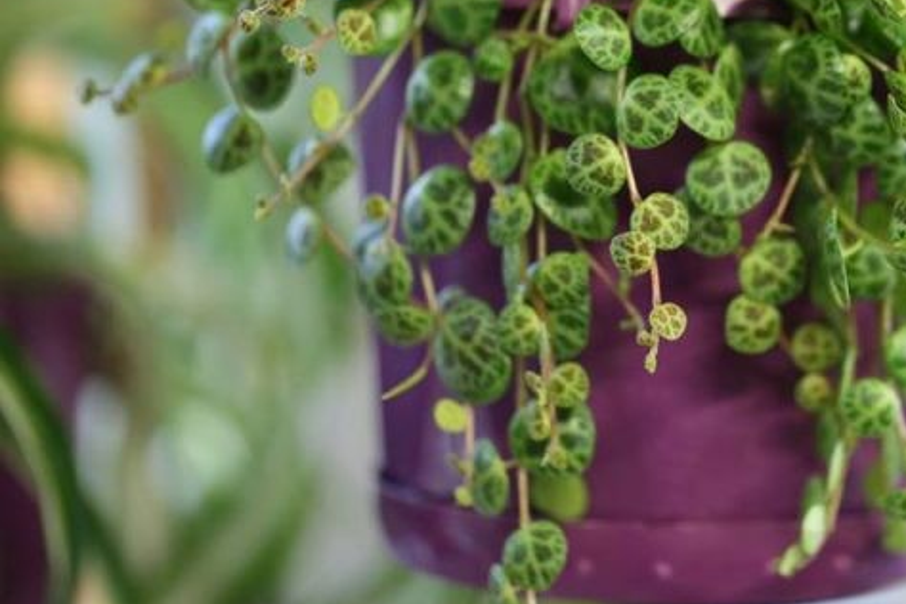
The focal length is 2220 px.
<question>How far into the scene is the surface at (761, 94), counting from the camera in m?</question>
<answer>About 0.377 m</answer>
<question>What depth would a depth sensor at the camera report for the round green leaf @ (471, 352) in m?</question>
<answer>About 0.365 m</answer>
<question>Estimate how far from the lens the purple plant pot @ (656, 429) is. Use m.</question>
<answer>About 0.381 m</answer>
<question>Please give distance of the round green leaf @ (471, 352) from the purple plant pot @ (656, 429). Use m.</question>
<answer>About 0.037 m</answer>
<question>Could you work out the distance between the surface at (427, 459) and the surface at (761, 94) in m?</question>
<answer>About 0.091 m</answer>
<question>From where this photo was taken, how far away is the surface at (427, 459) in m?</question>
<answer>About 0.398 m</answer>
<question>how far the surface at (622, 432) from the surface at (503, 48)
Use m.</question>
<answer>About 0.070 m</answer>
